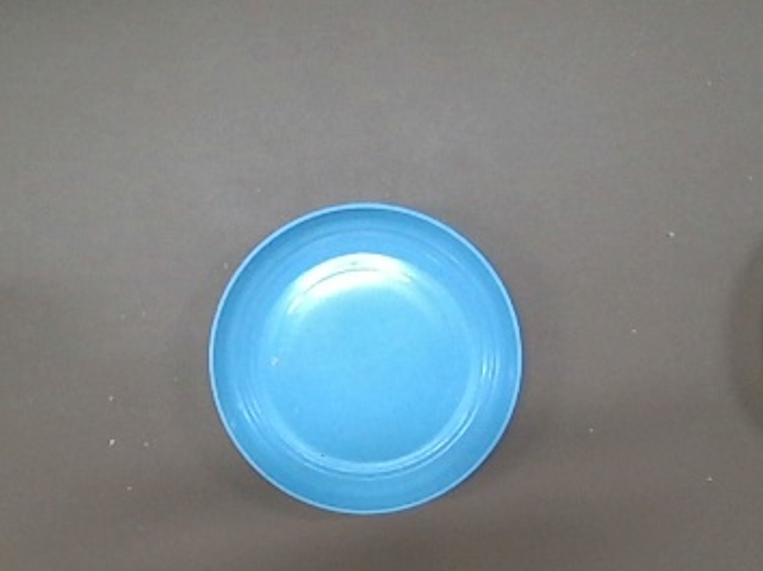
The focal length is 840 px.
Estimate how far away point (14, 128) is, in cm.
54.7
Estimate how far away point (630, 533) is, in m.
0.564
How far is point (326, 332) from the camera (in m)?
0.547
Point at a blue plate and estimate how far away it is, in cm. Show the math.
Pixel: (365, 339)
Endpoints: (210, 358), (520, 358)
Size in pixels = 520 − 210 = 310 px
True size ≈ 19.9 cm
Depth = focal length × true size / size in pixels = 840 × 19.9 / 310 = 53.9 cm
